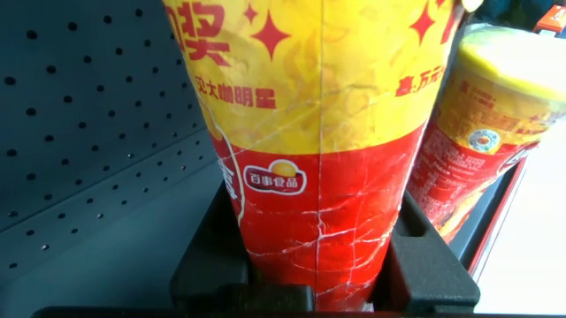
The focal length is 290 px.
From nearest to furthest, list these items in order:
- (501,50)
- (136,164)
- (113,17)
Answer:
(501,50) < (113,17) < (136,164)

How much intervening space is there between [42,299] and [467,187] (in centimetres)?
34.2

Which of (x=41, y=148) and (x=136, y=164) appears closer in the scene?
(x=41, y=148)

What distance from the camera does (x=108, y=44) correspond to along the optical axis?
224 millimetres

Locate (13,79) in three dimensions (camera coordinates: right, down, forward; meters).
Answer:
(-0.182, -0.057, 0.193)

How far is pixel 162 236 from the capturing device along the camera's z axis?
0.968 ft

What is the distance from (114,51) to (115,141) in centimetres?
8.1

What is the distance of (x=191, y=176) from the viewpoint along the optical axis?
1.173 feet

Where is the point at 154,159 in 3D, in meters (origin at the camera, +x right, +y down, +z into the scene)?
(-0.137, -0.004, 0.307)

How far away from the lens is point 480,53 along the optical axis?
0.476 feet

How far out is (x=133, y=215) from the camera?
31.0 cm

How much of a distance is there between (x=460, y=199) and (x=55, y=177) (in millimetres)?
315

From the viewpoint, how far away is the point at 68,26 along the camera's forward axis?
20.0 centimetres

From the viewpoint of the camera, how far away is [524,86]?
0.428 ft

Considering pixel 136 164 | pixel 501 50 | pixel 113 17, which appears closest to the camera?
pixel 501 50

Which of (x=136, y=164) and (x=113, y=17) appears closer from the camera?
(x=113, y=17)

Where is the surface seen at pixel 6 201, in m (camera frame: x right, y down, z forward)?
(-0.217, 0.030, 0.223)

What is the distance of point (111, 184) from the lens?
282mm

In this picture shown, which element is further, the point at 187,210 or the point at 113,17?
the point at 187,210

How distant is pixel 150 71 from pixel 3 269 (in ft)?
0.69

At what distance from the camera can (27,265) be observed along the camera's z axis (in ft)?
0.84

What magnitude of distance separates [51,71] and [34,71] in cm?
1.0

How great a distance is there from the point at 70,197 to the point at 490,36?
13.41 inches
